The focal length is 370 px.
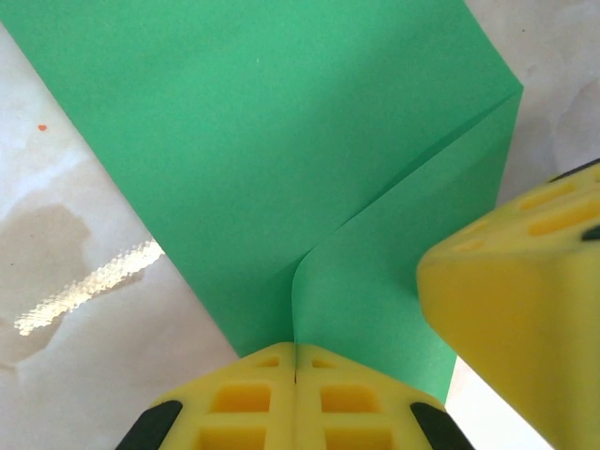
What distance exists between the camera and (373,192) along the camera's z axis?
9.5 cm

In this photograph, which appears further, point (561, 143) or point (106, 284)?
point (561, 143)

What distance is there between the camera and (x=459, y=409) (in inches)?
4.23

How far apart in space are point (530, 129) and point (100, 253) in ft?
0.384

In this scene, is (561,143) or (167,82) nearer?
(167,82)

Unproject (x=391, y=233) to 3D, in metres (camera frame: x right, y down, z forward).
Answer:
(0.026, 0.002, 0.098)

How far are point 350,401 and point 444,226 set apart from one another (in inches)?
2.13

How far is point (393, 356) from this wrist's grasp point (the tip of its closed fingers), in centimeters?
2.8

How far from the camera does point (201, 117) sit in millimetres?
85

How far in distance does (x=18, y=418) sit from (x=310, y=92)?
0.103 metres

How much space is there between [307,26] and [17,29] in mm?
62

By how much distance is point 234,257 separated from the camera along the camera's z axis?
0.294 ft

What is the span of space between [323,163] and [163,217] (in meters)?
0.040

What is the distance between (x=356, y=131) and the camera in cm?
9.2

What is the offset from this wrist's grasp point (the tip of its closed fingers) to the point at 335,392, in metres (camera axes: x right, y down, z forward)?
(0.007, -0.002, -0.023)

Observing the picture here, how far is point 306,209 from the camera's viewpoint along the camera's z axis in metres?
0.092

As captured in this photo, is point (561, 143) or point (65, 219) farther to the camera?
point (561, 143)

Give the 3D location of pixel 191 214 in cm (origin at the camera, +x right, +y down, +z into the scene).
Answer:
(-2.4, -0.3, 8.7)

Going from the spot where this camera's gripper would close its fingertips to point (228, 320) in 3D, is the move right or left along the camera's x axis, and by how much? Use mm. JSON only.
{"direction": "left", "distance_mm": 17}

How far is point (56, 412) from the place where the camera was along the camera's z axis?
86mm

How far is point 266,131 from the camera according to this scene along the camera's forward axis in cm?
8.8

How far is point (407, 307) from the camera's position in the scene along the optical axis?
10.1 cm

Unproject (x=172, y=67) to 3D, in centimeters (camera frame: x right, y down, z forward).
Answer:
(-2.7, -3.6, 8.3)

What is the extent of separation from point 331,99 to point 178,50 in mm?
37
